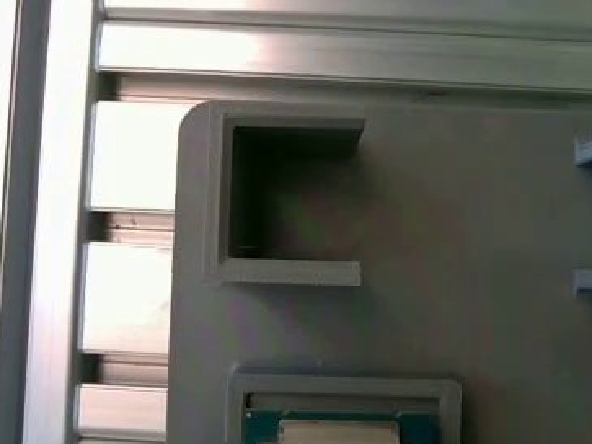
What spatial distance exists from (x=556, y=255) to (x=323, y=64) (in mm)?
83

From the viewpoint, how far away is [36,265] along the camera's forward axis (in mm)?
182

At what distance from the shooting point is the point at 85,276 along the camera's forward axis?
182 mm

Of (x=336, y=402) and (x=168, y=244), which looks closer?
(x=336, y=402)

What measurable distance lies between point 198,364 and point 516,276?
8.8 centimetres

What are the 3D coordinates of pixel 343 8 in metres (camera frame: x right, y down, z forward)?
(0.013, -0.061, 0.185)

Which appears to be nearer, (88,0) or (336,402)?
(336,402)

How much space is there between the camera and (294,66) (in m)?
0.184

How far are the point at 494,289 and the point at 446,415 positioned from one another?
0.036 meters

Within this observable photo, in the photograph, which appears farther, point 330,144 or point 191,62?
point 191,62

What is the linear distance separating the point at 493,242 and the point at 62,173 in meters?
0.121

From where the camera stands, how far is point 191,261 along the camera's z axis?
17.5 centimetres

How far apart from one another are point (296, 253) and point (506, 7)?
0.303 feet

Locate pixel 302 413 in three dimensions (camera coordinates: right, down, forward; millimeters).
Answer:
(2, 47, 159)

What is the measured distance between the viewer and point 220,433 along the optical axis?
0.562 ft

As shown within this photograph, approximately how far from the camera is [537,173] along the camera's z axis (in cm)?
17.4

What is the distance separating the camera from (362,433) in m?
0.153

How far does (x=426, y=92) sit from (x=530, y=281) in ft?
0.195

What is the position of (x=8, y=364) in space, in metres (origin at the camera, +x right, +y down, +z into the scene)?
(-0.082, 0.041, 0.183)

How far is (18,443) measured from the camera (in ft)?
0.599

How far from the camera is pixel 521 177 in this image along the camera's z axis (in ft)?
0.572
